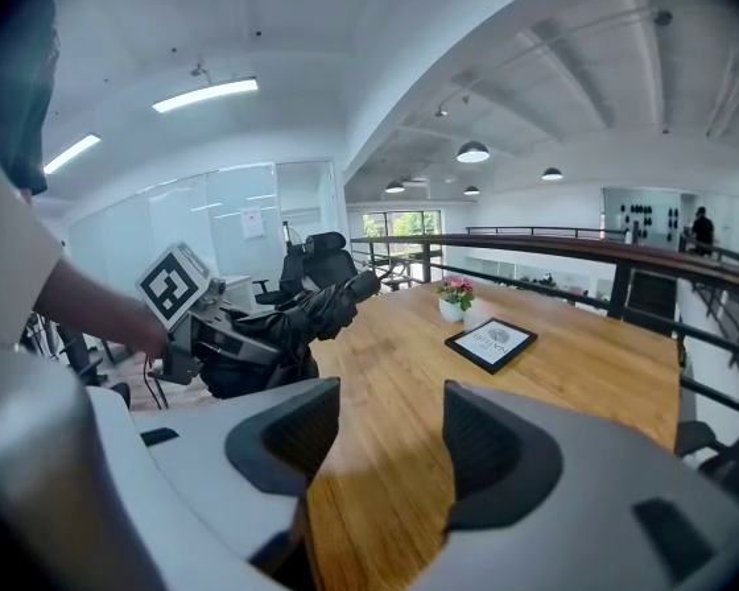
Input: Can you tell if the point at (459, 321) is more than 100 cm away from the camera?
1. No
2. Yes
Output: 1. No
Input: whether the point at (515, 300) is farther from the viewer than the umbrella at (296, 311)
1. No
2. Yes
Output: 2. Yes
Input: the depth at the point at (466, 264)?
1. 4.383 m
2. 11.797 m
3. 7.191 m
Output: 3. 7.191 m
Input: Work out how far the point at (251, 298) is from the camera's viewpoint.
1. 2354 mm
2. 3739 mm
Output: 1. 2354 mm
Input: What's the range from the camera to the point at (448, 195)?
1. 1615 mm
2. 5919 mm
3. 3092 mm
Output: 2. 5919 mm
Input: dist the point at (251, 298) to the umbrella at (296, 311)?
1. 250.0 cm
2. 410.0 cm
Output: 1. 250.0 cm
